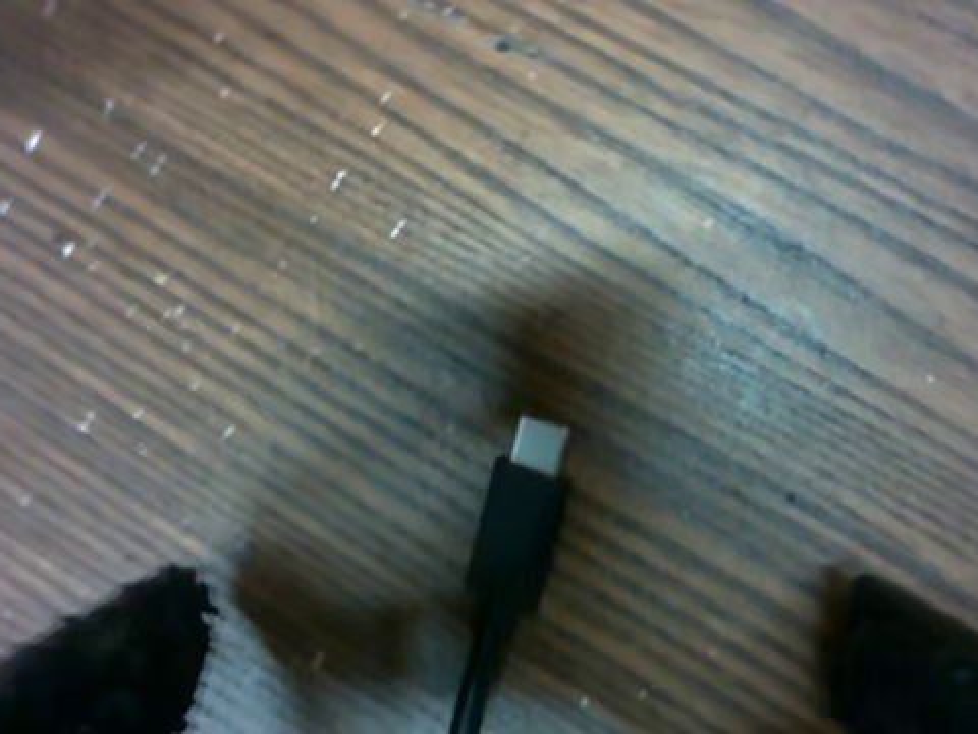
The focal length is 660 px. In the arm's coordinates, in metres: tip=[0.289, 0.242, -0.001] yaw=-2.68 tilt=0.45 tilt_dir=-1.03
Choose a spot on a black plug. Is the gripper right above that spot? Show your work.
Black plug: at (522, 516)
Spot straight below the gripper: (532, 596)
Gap right in the picture ≈ -0.001 m
Gap up in the picture ≈ 0.012 m
Picture right, in the arm's axes = (cos(yaw), sin(yaw)) = (cos(-2.68), sin(-2.68)) = (-0.895, -0.445)
Picture up, in the arm's axes = (-sin(yaw), cos(yaw)) = (0.445, -0.895)
Move = gap right × picture right + gap up × picture up = -0.001 × (-0.895, -0.445) + 0.012 × (0.445, -0.895) = (0.006, -0.010) m
New position = tip + move = (0.289, 0.242) + (0.006, -0.010) = (0.295, 0.232) m
Distance to move = √(0.006² + (-0.010)²) = 0.012 m
Lined up (within 0.02 m)? 0.012 < 0.02, so yes
